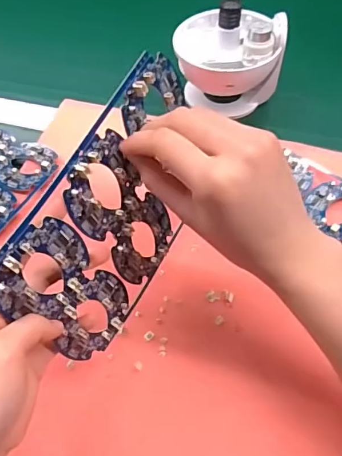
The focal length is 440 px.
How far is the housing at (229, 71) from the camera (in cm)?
51.7
